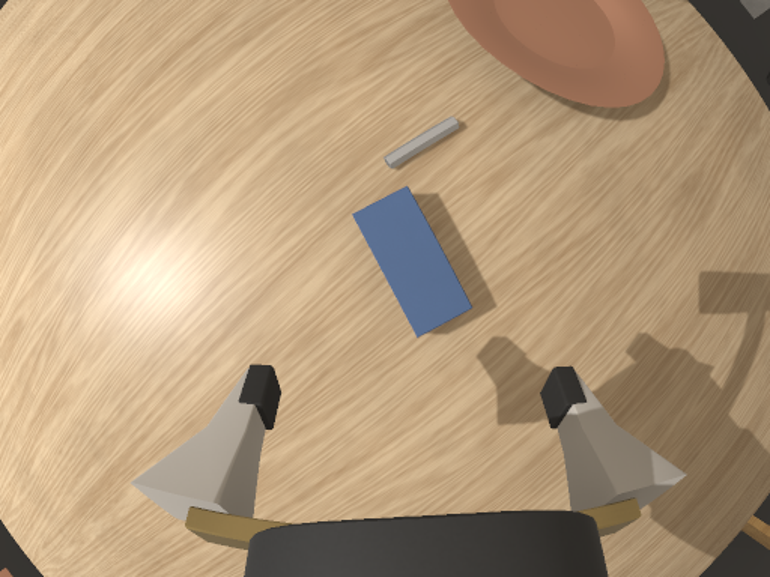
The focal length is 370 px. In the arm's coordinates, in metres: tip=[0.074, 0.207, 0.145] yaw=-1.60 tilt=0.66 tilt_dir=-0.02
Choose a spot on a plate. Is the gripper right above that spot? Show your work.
Plate: pixel (572, 45)
Spot straight below the gripper: (403, 338)
Gap right in the image ~ 0.118 m
Gap up in the image ~ 0.200 m
Image right, in the arm's axes = (cos(yaw), sin(yaw)) = (cos(-1.60), sin(-1.60)) = (-0.029, -1.000)
Image up, in the arm's axes = (-sin(yaw), cos(yaw)) = (1.000, -0.029)
Move = gap right * image right + gap up * image up = 0.118 * (-0.029, -1.000) + 0.200 * (1.000, -0.029) = (0.197, -0.124) m
New position = tip + move = (0.074, 0.207) + (0.197, -0.124) = (0.271, 0.083) m
Length of the move = sqrt(0.197**2 + (-0.124)**2) = 0.233 m
Lined up (within 0.02 m)? 0.233 >= 0.02, so no
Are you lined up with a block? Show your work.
Block: pixel (412, 260)
Spot straight below the gripper: (403, 338)
Gap right in the image ~ 0.003 m
Gap up in the image ~ 0.042 m
Image right, in the arm's axes = (cos(yaw), sin(yaw)) = (cos(-1.60), sin(-1.60)) = (-0.029, -1.000)
Image up, in the arm's axes = (-sin(yaw), cos(yaw)) = (1.000, -0.029)
Move = gap right * image right + gap up * image up = 0.003 * (-0.029, -1.000) + 0.042 * (1.000, -0.029) = (0.042, -0.004) m
New position = tip + move = (0.074, 0.207) + (0.042, -0.004) = (0.116, 0.203) m
Length of the move = sqrt(0.042**2 + (-0.004)**2) = 0.042 m
Lined up (within 0.02 m)? 0.042 >= 0.02, so no
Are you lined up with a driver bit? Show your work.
Driver bit: pixel (421, 141)
Spot straight below the gripper: (403, 338)
Gap right in the image ~ 0.009 m
Gap up in the image ~ 0.110 m
Image right, in the arm's axes = (cos(yaw), sin(yaw)) = (cos(-1.60), sin(-1.60)) = (-0.029, -1.000)
Image up, in the arm's axes = (-sin(yaw), cos(yaw)) = (1.000, -0.029)
Move = gap right * image right + gap up * image up = 0.009 * (-0.029, -1.000) + 0.110 * (1.000, -0.029) = (0.110, -0.012) m
New position = tip + move = (0.074, 0.207) + (0.110, -0.012) = (0.184, 0.195) m
Length of the move = sqrt(0.110**2 + (-0.012)**2) = 0.111 m
Lined up (within 0.02 m)? 0.111 >= 0.02, so no
